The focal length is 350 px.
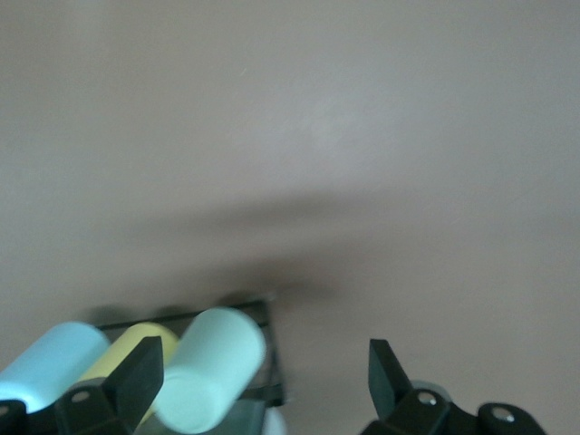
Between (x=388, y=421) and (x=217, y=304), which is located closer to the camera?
(x=388, y=421)

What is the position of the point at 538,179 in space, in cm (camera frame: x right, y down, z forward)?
(27.3, -4.3, 38.5)

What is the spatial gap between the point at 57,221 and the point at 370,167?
36.6cm

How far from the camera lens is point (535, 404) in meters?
0.425

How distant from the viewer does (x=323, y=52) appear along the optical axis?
371 millimetres

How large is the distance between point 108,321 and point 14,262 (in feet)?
0.428

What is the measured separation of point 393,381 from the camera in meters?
0.115

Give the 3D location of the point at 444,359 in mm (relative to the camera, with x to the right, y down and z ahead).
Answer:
(183, 169, 419)

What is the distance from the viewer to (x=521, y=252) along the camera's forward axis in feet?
1.304

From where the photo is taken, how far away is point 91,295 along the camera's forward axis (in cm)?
41.9

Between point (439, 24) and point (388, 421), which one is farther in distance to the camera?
point (439, 24)

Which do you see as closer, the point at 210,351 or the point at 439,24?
the point at 210,351

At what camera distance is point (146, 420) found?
12.15 inches

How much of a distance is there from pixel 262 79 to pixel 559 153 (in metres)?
0.335

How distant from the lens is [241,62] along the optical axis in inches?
14.77

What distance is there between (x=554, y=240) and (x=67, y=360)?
51.1 cm

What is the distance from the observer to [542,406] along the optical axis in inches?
16.73

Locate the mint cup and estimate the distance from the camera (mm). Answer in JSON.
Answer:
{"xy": [213, 368], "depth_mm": 265}
